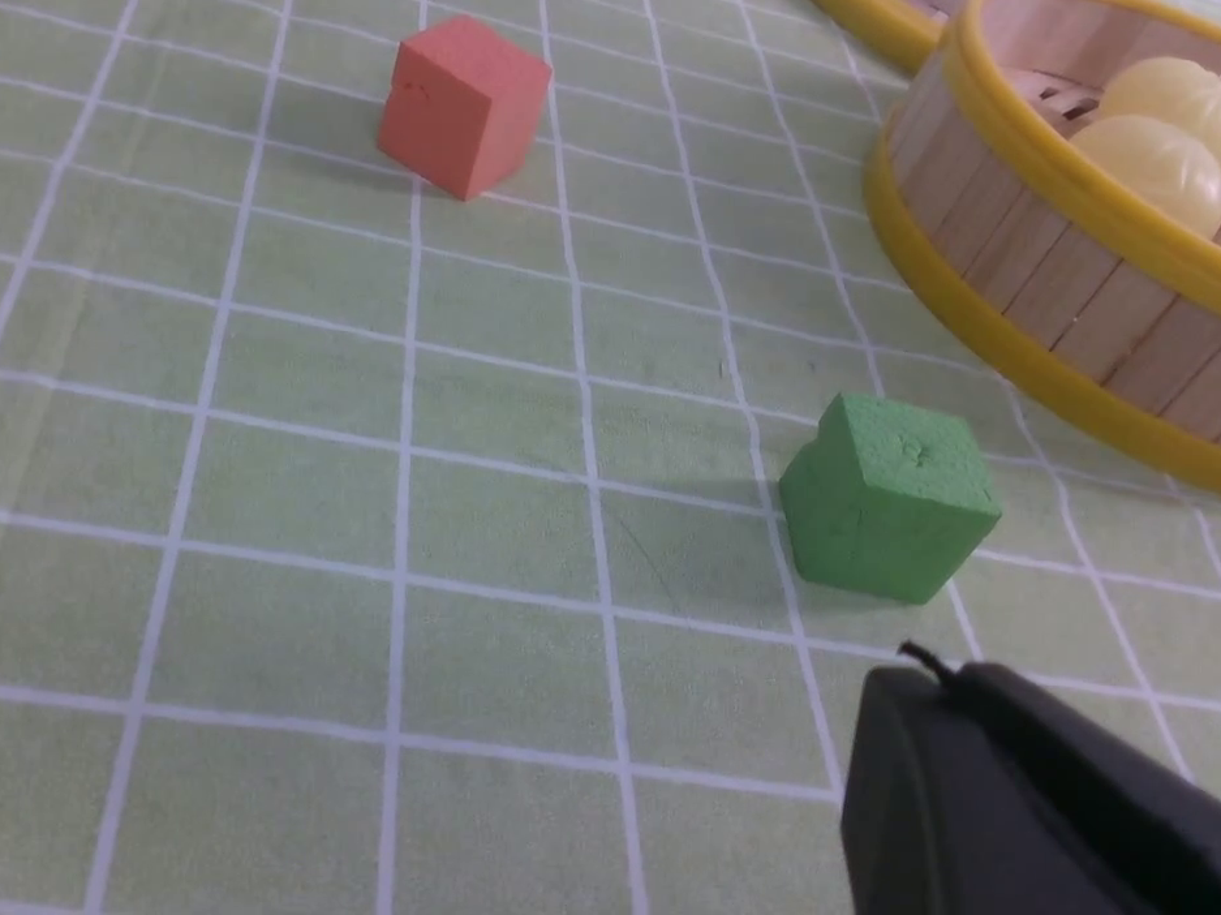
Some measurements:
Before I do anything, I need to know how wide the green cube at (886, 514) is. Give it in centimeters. 5.3 cm
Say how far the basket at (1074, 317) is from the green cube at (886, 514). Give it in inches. 5.3 in
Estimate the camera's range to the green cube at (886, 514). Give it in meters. 0.274 m
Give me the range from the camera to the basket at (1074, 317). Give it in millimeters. 362 mm
